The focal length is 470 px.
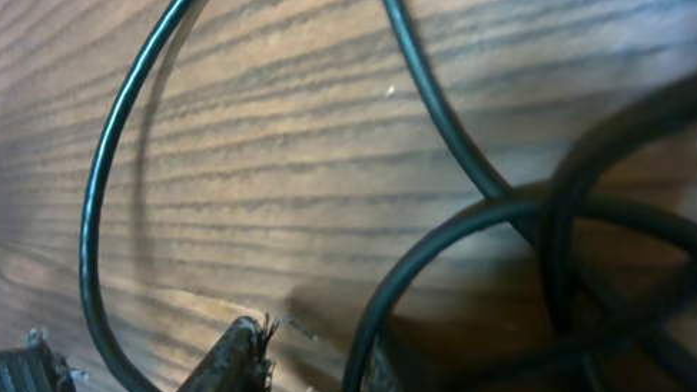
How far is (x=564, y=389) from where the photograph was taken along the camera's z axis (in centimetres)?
8.5

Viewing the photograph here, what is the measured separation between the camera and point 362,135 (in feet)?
0.330

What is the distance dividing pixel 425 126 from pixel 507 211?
23 millimetres

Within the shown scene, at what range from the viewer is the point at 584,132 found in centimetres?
8.1

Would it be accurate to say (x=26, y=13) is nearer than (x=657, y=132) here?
No

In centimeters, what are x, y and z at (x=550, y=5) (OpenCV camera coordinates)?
(3.5, -3.4, 8.2)

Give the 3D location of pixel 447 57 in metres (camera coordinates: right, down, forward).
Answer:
(0.019, -0.027, 0.091)

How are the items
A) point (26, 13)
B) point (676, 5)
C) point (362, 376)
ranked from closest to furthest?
point (676, 5)
point (362, 376)
point (26, 13)

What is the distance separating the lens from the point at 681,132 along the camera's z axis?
0.244ft

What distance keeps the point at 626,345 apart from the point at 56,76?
180mm

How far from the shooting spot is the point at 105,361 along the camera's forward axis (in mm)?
142

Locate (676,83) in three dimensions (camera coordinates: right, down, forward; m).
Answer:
(0.051, -0.018, 0.074)

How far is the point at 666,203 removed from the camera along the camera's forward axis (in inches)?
2.99

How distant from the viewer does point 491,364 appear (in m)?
0.090

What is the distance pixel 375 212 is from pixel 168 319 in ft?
0.244

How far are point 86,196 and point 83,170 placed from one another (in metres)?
0.017

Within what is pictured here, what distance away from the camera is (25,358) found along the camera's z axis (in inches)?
3.98

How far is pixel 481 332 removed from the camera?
0.299 feet

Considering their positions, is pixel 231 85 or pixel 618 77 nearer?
pixel 618 77

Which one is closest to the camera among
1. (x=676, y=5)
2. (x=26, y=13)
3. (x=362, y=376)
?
(x=676, y=5)

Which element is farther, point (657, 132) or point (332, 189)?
point (332, 189)
